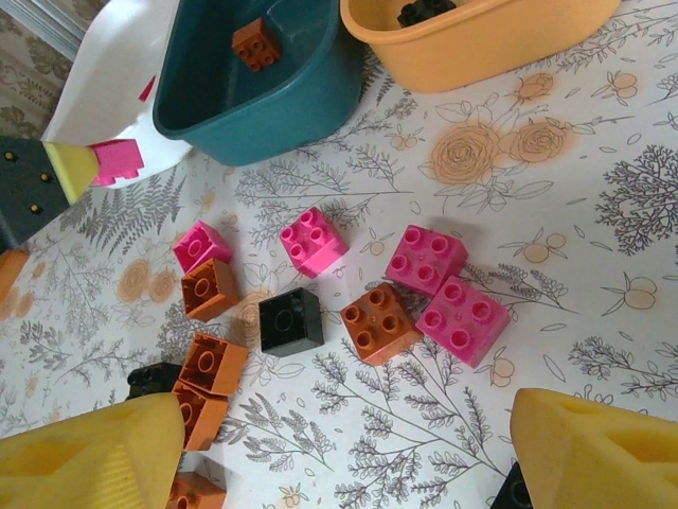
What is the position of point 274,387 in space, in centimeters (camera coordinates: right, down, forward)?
(-4.1, 8.1, 25.2)

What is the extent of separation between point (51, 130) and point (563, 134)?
45.4 centimetres

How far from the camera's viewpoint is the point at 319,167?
30.5 centimetres

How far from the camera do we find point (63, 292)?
1.345 feet

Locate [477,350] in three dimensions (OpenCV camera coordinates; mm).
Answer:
(61, 44, 187)

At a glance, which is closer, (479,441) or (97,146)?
(479,441)

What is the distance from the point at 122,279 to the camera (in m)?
0.370

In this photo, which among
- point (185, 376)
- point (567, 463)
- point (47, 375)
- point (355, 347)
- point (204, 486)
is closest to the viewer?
point (567, 463)

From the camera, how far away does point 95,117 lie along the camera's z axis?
0.449 metres

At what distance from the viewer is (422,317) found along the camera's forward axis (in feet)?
0.656

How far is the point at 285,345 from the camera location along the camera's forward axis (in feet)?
0.757

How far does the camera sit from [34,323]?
0.413 m

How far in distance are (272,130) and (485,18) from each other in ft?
0.492

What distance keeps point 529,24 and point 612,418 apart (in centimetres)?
21.5

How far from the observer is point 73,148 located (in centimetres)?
22.5

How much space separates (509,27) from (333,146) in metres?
0.136

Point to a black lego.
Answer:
[289,320]

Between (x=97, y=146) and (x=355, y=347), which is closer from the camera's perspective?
(x=355, y=347)
